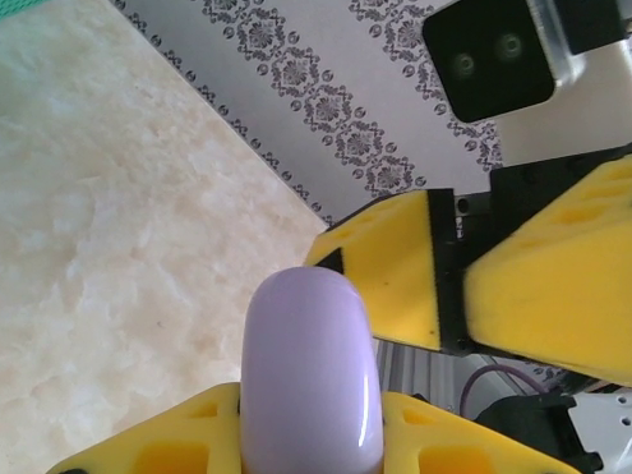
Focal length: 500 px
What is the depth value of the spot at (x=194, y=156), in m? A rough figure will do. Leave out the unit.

0.49

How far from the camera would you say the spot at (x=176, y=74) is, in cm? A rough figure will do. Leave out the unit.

55

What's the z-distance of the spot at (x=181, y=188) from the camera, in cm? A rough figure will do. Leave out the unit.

45

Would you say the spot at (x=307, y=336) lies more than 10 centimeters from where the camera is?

No

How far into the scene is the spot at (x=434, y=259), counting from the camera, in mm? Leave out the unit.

179

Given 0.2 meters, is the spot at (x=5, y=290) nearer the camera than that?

No

